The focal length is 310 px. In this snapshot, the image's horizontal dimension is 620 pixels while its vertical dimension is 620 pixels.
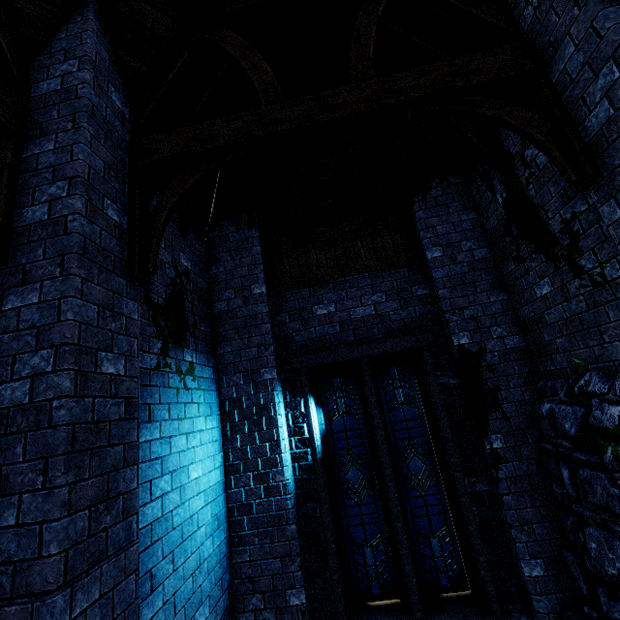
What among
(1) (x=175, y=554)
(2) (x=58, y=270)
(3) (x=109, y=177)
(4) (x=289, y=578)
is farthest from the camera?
(4) (x=289, y=578)

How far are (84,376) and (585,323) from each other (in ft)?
16.5

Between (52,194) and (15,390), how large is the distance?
1.64 m

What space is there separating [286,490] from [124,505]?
101 inches

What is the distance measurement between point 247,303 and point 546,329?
4.50 m

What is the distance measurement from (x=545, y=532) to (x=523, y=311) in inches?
115

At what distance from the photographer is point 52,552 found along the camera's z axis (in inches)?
73.6

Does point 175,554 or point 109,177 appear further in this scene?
point 175,554

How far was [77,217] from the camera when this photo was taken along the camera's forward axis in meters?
2.57

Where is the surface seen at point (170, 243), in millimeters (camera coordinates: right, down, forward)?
(-2088, -990, 4625)

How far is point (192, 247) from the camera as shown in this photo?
539 cm

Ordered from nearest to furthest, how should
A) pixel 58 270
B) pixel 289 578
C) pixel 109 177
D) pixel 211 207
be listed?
pixel 58 270
pixel 109 177
pixel 289 578
pixel 211 207

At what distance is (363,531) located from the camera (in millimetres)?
4773

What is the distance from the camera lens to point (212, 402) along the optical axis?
5.00 meters

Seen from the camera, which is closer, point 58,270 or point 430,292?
point 58,270

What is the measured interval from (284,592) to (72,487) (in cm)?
359

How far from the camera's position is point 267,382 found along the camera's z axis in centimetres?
498

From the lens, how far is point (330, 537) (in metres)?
4.42

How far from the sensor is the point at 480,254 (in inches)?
201

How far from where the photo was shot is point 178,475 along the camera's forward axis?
3.72m

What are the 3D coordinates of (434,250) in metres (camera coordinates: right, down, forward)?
(2.10, -1.00, 5.22)

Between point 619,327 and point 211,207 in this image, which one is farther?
point 211,207

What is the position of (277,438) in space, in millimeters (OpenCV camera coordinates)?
(-494, 1955, 4723)
